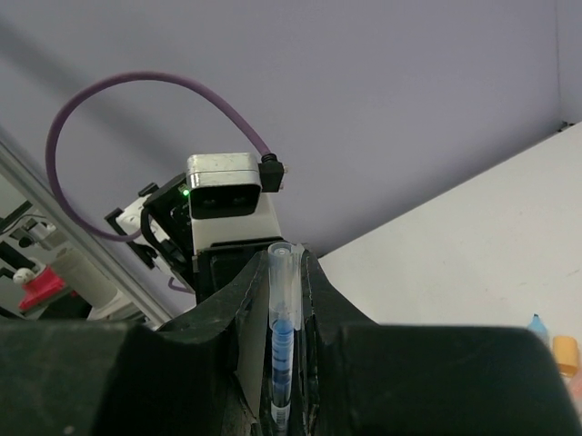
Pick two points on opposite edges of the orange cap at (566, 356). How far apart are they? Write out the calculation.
Actual span ≈ 4.4 cm
Edge pixels: (566, 336), (566, 374)
Span in pixels = 374 − 336 = 38 px
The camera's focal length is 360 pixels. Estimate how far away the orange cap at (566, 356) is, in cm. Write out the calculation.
Depth = focal length × actual span ÷ span in pixels = 360 × 4.4 ÷ 38 = 41.7 cm
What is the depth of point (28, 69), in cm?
53.6
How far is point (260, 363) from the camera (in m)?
0.110
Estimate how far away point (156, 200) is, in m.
0.274
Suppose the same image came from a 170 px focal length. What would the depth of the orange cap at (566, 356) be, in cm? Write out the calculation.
Depth = focal length × actual span ÷ span in pixels = 170 × 4.4 ÷ 38 = 19.7 cm
